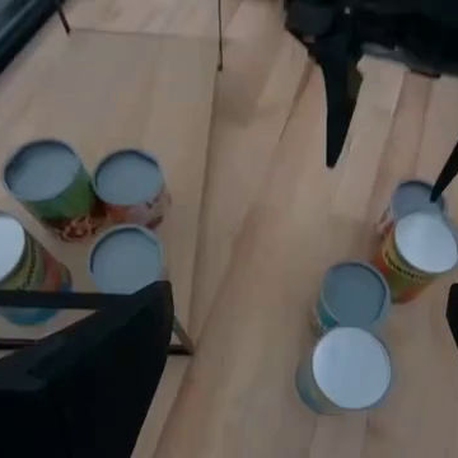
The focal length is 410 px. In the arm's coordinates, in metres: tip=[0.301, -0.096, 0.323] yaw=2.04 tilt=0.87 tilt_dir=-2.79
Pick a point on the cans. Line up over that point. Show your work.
Cans: pixel (420, 248)
Where the gripper would land: (248, 421)
Offset right in the image ≈ 0.151 m
Offset up in the image ≈ 0.140 m
Image right, in the arm's axes = (cos(yaw), sin(yaw)) = (cos(2.04), sin(2.04)) = (-0.452, 0.892)
Image up, in the arm's axes = (-sin(yaw), cos(yaw)) = (-0.892, -0.452)
Move = offset right × image right + offset up × image up = 0.151 × (-0.452, 0.892) + 0.140 × (-0.892, -0.452) = (-0.193, 0.071) m
Target = tip + move = (0.301, -0.096) + (-0.193, 0.071) = (0.108, -0.025) m
Length of the move = √((-0.193)² + 0.071²) = 0.206 m
Already lined up (within 0.02 m)? 0.206 ≥ 0.02, so no
